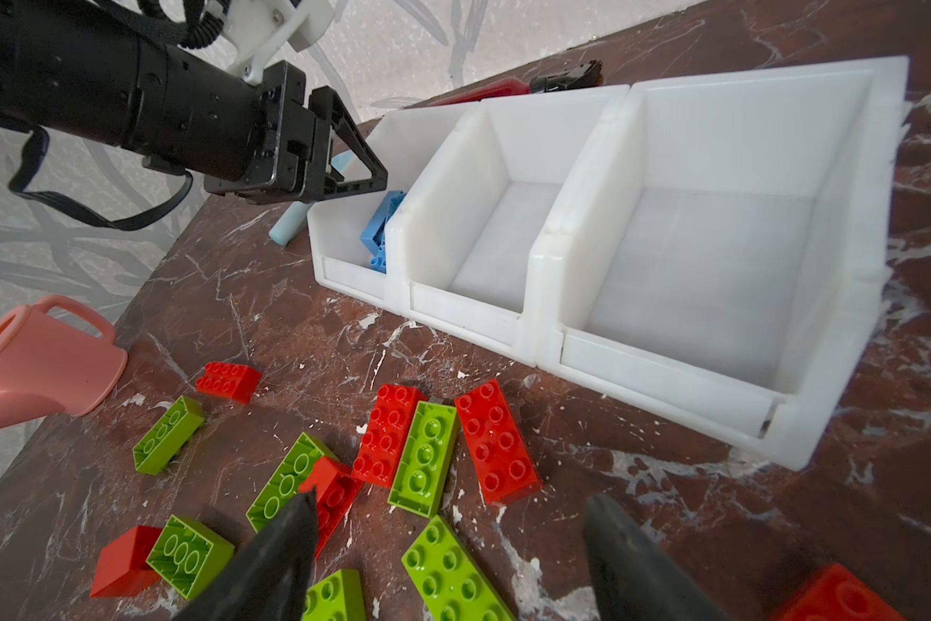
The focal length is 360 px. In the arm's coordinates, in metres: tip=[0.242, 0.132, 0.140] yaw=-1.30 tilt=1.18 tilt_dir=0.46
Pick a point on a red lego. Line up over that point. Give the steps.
Red lego: pixel (505, 469)
Spot straight below the gripper: (546, 557)
Offset right in the image ≈ -0.012 m
Offset up in the image ≈ 0.038 m
Image right, in the arm's axes = (cos(yaw), sin(yaw)) = (cos(-1.30), sin(-1.30)) = (0.267, -0.964)
Image up, in the arm's axes = (-sin(yaw), cos(yaw)) = (0.964, 0.267)
Move = offset right × image right + offset up × image up = -0.012 × (0.267, -0.964) + 0.038 × (0.964, 0.267) = (0.033, 0.022) m
New position = tip + move = (0.242, 0.132) + (0.033, 0.022) = (0.275, 0.154) m
Distance to move = √(0.033² + 0.022²) = 0.040 m
Lined up to begin with (within 0.02 m)? 0.040 ≥ 0.02, so no
